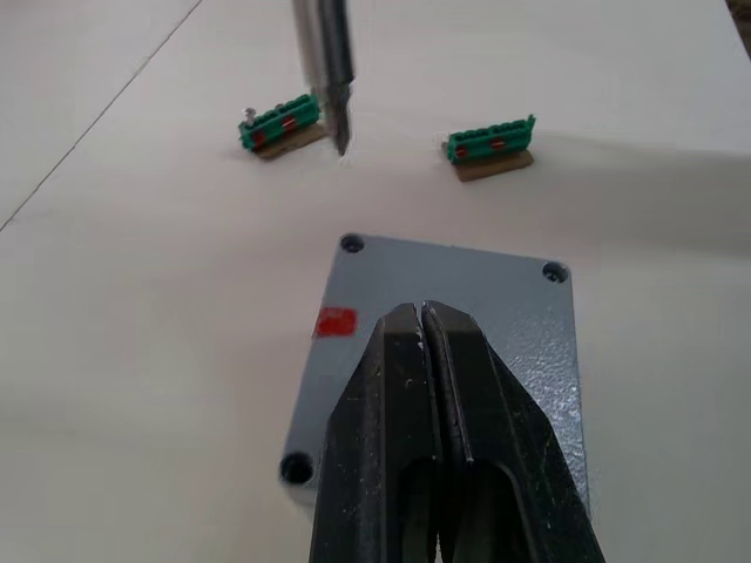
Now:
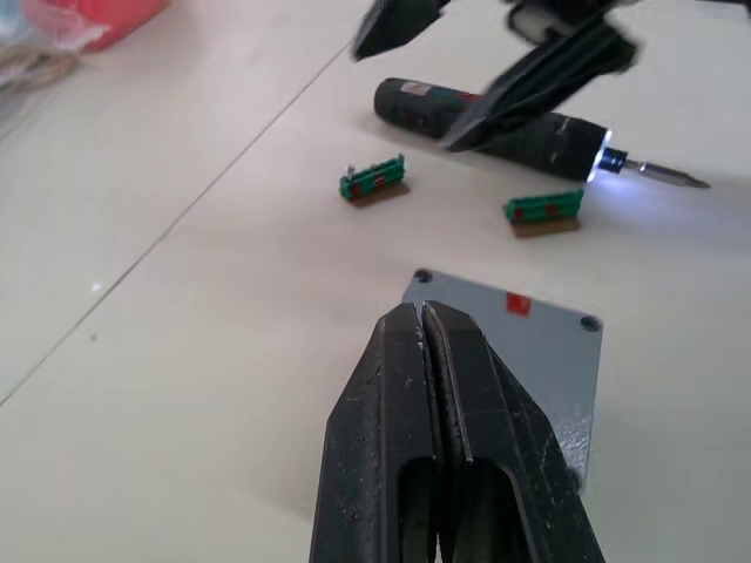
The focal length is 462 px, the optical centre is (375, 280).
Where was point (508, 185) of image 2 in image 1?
[445, 115]
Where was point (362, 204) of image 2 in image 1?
[269, 156]
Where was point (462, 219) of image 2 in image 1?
[395, 164]
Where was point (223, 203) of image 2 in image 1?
[90, 170]
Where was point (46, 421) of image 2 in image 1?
out of view
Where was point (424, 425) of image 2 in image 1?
on the gripper
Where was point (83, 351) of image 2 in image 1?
out of view
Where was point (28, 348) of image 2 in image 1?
out of view
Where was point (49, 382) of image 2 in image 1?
out of view
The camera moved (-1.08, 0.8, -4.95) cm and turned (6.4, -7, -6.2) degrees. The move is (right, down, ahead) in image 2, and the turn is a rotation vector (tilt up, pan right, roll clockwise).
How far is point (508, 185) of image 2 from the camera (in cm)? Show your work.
In image 1: (445, 115)
Lens distortion: small
Without the rotation = (445, 115) rotated by (-6.4, 7, 6.2) degrees = (516, 179)
Parallax in x = 516 - 508 = 8 px, too small to triangulate
Depth by eye ≈ 31.3 cm
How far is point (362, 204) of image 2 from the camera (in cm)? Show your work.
In image 1: (269, 156)
Lens distortion: small
Without the rotation = (269, 156) rotated by (-6.4, 7, 6.2) degrees = (339, 204)
Parallax in x = 339 - 362 = -23 px
Pixels from centre = 339 - 375 = -36 px
Depth = (focal length × move right - pixels from centre × move ahead) / parallax = (462 × (-1.08) - (-36) × (-4.95)) / (-23) = (-498.96 - 178.2) / (-23) = -677.16 / (-23) = 29.4 cm
